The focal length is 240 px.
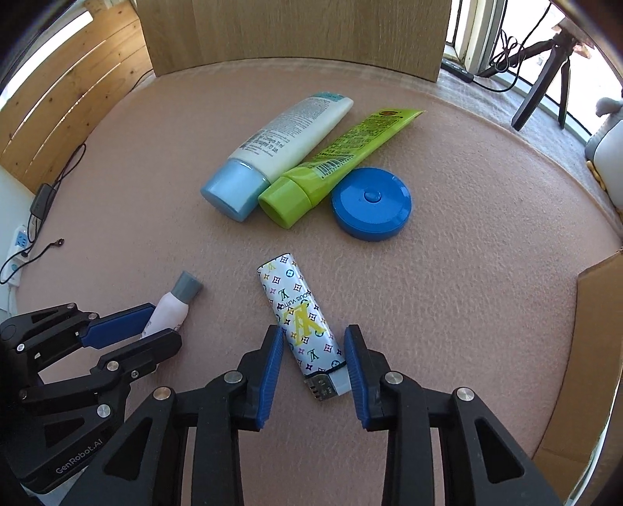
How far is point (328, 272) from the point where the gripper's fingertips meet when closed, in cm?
3.6

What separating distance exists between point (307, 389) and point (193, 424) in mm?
66

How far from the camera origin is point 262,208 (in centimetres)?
13.8

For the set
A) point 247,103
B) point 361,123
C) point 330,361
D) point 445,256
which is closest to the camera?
point 330,361

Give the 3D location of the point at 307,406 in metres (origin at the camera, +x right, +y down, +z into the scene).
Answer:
(-0.003, 0.072, 0.111)

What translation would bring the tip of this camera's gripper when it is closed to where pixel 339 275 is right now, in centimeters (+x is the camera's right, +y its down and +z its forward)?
(1.4, -3.3, 0.4)

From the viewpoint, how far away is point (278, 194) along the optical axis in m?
0.123

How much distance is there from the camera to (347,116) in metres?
0.175

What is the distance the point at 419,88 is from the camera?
18.8 centimetres

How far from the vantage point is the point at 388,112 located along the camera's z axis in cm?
15.5

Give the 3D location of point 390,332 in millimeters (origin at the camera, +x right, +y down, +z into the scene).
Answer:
(41, 34, 121)

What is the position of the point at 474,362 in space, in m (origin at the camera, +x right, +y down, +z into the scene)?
(0.092, 0.053, 0.108)

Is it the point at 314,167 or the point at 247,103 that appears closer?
the point at 314,167

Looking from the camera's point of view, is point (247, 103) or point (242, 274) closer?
point (242, 274)

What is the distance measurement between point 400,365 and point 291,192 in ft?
0.358

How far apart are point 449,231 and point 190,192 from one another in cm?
18.9

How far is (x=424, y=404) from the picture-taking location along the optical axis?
0.062 meters

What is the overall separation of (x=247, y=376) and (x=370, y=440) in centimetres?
7.9

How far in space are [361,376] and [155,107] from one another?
15.76 inches

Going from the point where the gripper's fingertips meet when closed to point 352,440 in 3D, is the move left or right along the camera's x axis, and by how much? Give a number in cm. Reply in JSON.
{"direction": "right", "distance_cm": 2.0}

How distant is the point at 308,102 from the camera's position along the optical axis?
153 mm

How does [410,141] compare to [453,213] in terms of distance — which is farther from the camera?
[410,141]

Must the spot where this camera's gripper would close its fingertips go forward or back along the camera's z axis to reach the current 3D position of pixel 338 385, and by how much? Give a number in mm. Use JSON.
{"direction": "back", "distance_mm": 23}

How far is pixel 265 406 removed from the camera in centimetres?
7.0

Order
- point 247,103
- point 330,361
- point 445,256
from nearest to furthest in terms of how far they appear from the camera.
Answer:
1. point 330,361
2. point 445,256
3. point 247,103

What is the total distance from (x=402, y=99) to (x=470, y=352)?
22.5 cm

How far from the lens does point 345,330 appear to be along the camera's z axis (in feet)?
0.378
